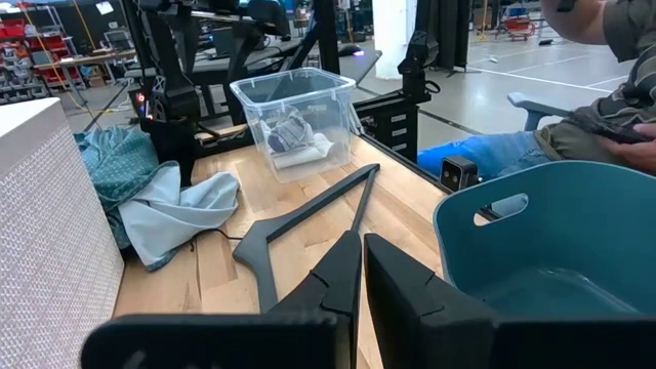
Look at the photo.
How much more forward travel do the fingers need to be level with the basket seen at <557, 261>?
About 20.8 cm.
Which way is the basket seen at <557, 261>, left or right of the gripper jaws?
Right, no doubt.
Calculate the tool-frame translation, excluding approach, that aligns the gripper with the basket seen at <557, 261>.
You'd move 23.2 cm to the right and 14.0 cm down.
